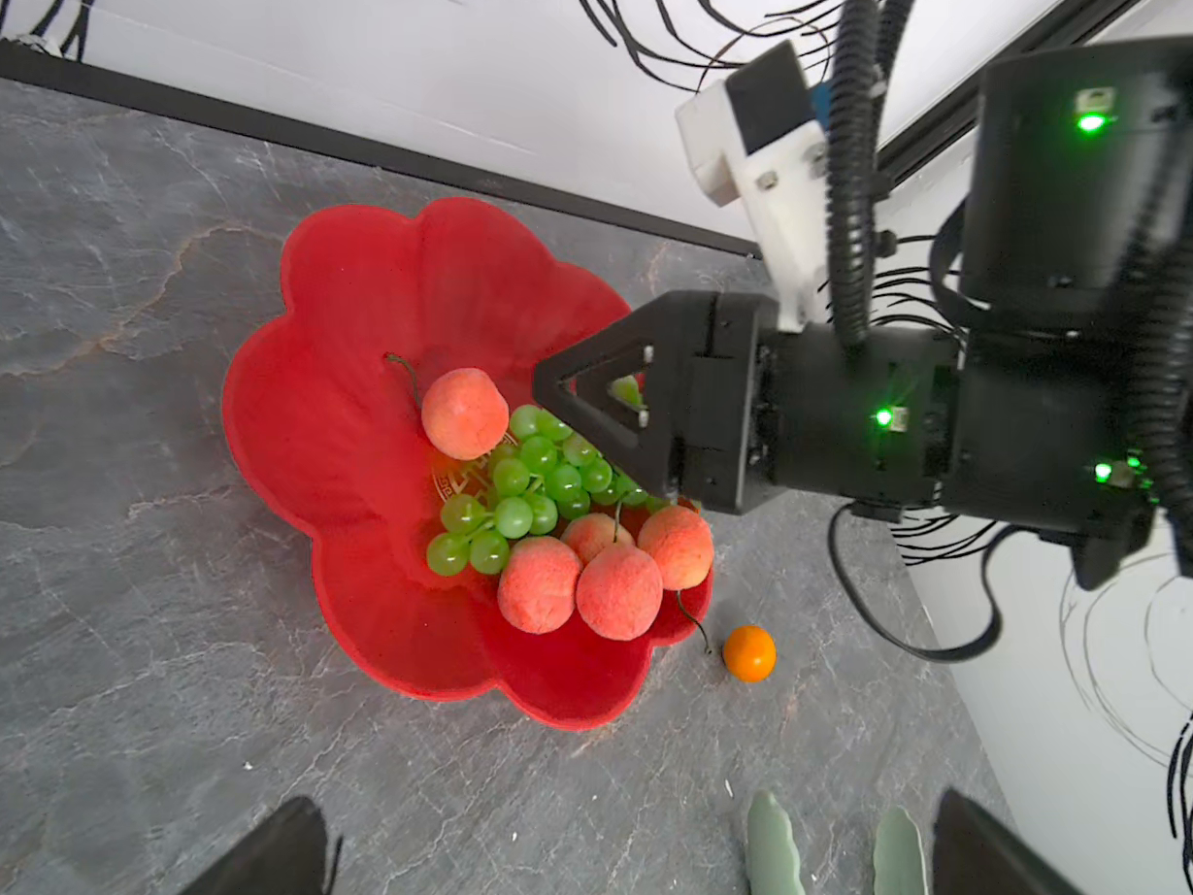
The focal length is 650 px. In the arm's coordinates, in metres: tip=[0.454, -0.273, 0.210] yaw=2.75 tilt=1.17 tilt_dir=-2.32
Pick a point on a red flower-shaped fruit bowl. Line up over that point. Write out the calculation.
Red flower-shaped fruit bowl: pixel (447, 287)
Where the gripper would land: (250, 879)
Offset right in the picture ≈ 0.018 m
Offset up in the picture ≈ 0.254 m
Picture right, in the arm's axes = (cos(yaw), sin(yaw)) = (cos(2.75), sin(2.75)) = (-0.924, 0.382)
Picture up, in the arm's axes = (-sin(yaw), cos(yaw)) = (-0.382, -0.924)
Move = offset right · picture right + offset up · picture up = 0.018 · (-0.924, 0.382) + 0.254 · (-0.382, -0.924) = (-0.114, -0.228) m
Target = tip + move = (0.454, -0.273) + (-0.114, -0.228) = (0.340, -0.501) m
Length of the move = √((-0.114)² + (-0.228)²) = 0.255 m
Lined up before the move (within 0.02 m)? 0.255 ≥ 0.02, so no
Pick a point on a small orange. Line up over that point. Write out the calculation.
Small orange: pixel (751, 647)
Where the gripper would land: (250, 879)
Offset right in the picture ≈ 0.246 m
Offset up in the picture ≈ 0.116 m
Picture right, in the arm's axes = (cos(yaw), sin(yaw)) = (cos(2.75), sin(2.75)) = (-0.924, 0.382)
Picture up, in the arm's axes = (-sin(yaw), cos(yaw)) = (-0.382, -0.924)
Move = offset right · picture right + offset up · picture up = 0.246 · (-0.924, 0.382) + 0.116 · (-0.382, -0.924) = (-0.272, -0.013) m
Target = tip + move = (0.454, -0.273) + (-0.272, -0.013) = (0.182, -0.286) m
Length of the move = √((-0.272)² + (-0.013)²) = 0.272 m
Lined up before the move (within 0.02 m)? 0.272 ≥ 0.02, so no
